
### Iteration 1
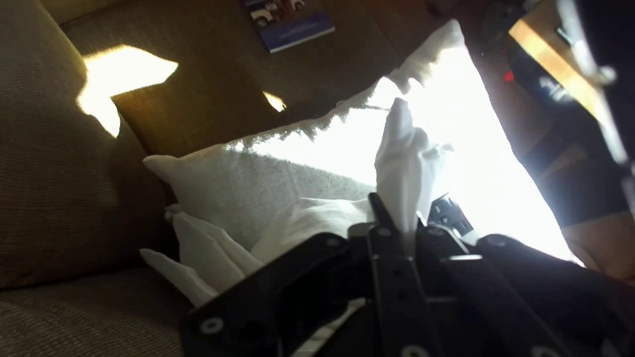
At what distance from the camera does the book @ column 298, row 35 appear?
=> 76.9 centimetres

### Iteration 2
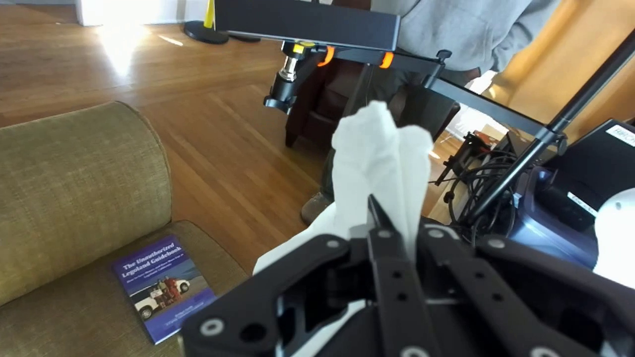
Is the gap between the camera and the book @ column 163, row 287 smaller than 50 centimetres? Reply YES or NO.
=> NO
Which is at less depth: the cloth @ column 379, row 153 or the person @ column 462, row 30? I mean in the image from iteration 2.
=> the cloth
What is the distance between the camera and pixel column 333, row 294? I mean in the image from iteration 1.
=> 12.2 centimetres
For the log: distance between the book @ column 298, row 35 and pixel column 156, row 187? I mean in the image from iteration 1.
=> 43.0 centimetres
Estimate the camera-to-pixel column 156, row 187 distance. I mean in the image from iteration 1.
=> 56.4 centimetres
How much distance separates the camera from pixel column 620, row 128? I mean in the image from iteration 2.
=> 79.4 centimetres
